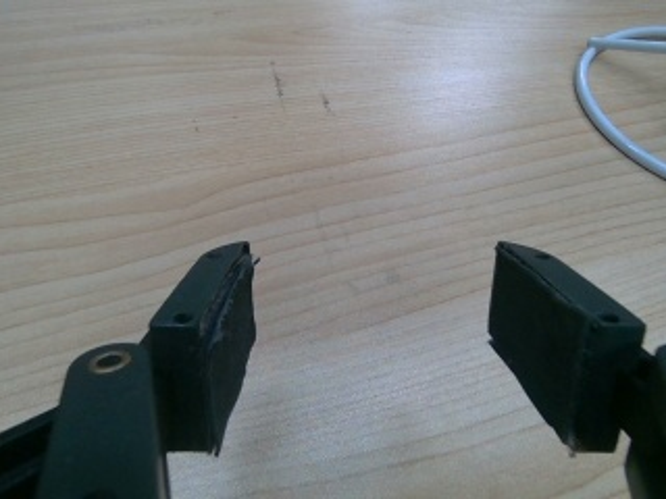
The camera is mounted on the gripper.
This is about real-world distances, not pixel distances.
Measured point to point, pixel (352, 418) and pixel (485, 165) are 12.8 centimetres apart.
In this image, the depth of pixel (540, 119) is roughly 22.5 centimetres.
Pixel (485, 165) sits 20.5 centimetres from the camera.
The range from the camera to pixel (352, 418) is 14.0 centimetres.
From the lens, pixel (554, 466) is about 13.5 centimetres away.
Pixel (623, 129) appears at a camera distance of 22.4 centimetres.
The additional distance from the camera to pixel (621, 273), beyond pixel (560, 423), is 9.6 centimetres.
